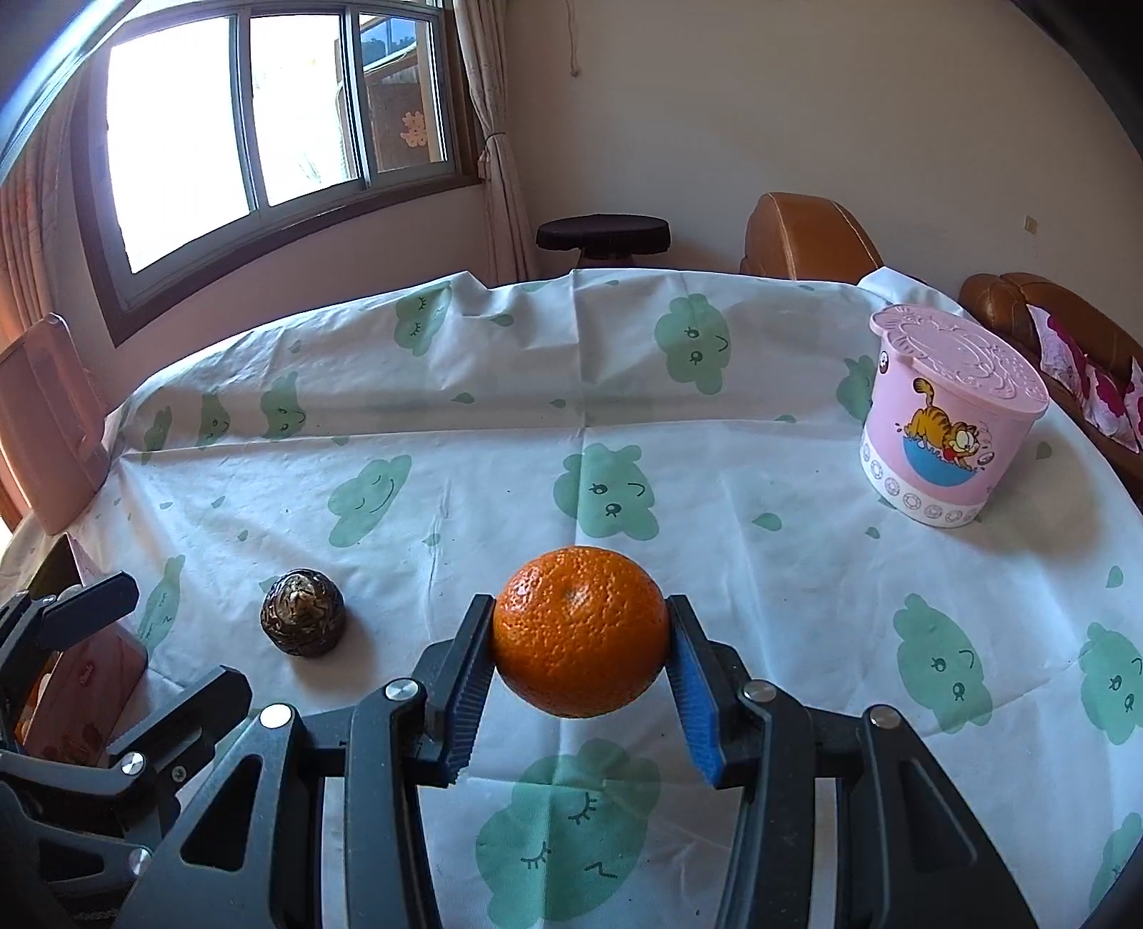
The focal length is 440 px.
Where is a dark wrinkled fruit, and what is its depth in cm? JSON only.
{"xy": [303, 607], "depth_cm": 13.9}
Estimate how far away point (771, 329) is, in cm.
23.3
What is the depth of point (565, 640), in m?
0.094
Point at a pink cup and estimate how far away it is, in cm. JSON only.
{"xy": [922, 421], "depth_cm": 14.5}
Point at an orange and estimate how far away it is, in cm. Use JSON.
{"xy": [581, 630], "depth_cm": 9.5}
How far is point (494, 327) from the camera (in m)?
0.246
